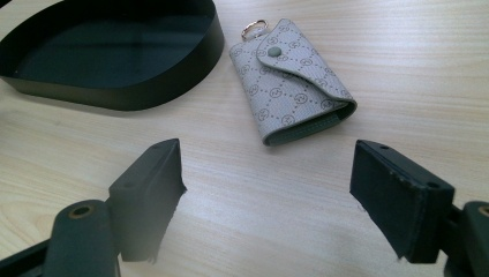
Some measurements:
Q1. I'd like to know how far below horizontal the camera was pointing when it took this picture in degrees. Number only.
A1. 54

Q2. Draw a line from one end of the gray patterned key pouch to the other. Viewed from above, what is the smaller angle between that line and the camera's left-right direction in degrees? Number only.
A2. 74

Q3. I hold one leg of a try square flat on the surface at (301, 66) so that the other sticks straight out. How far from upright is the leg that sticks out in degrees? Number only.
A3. 10

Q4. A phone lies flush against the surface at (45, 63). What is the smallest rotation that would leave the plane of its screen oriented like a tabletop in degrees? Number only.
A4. 1

